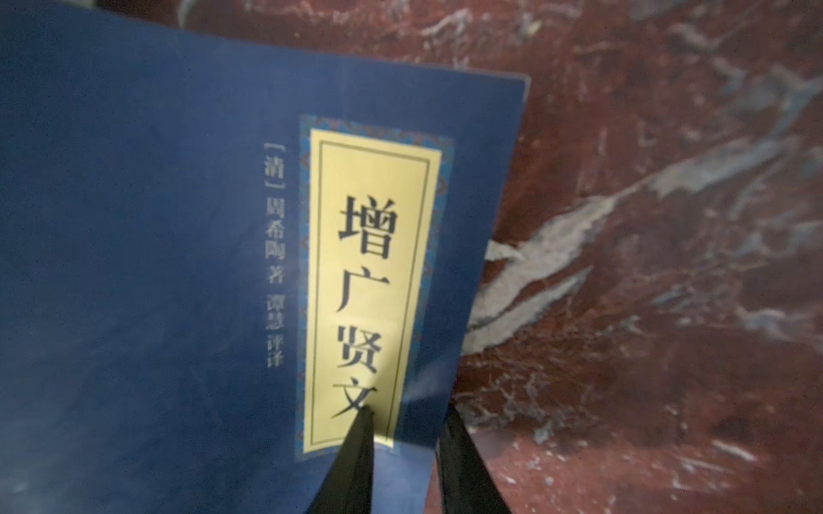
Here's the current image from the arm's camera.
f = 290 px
<question>How much should the end effector move right or left, up or down, and forward or back to get to the blue book (inches)? No need to be exact.</question>
<answer>left 1 in, up 3 in, forward 0 in</answer>
